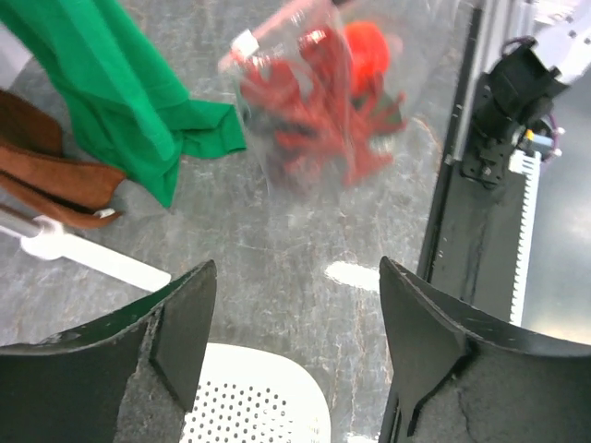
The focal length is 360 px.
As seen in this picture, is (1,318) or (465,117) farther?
(465,117)

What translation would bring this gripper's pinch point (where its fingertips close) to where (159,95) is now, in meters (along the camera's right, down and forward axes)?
(-0.117, -0.125, 0.153)

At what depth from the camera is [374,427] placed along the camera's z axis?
44.1 centimetres

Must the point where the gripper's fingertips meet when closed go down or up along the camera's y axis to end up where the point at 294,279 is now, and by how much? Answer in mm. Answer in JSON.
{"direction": "down", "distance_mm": 59}

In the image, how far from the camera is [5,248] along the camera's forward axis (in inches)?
19.77

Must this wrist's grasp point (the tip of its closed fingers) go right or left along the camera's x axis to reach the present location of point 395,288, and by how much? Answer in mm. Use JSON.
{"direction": "right", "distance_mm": 34}

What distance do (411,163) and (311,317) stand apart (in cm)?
27.7

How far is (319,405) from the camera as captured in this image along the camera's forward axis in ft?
1.21

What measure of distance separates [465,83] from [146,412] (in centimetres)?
67.0

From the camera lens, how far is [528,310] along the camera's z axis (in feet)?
1.60

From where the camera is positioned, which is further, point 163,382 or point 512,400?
point 163,382

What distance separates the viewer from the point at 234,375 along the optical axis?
45.1cm

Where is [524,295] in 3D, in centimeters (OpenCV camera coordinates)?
(30.8, 10.1, 49.3)

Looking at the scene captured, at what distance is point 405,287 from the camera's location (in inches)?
4.35

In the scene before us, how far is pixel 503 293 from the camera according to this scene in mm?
492

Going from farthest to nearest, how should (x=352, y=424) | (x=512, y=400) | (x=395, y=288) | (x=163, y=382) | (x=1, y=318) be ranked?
(x=1, y=318)
(x=352, y=424)
(x=395, y=288)
(x=163, y=382)
(x=512, y=400)

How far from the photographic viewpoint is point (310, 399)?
0.38 metres

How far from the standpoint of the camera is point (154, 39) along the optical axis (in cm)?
62.3

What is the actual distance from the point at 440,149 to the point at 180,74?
441mm

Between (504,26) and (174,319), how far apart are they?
2.558 ft

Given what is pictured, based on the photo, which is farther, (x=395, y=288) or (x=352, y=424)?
(x=352, y=424)

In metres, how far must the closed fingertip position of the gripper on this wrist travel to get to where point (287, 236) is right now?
0.37

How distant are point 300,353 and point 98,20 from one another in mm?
403

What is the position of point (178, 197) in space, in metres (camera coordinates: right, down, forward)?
(-0.179, -0.036, 0.531)

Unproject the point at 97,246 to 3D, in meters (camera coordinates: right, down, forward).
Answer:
(-0.275, 0.033, 0.485)

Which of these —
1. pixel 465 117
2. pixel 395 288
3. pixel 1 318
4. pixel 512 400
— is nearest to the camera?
pixel 512 400

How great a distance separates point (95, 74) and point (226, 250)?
280 mm
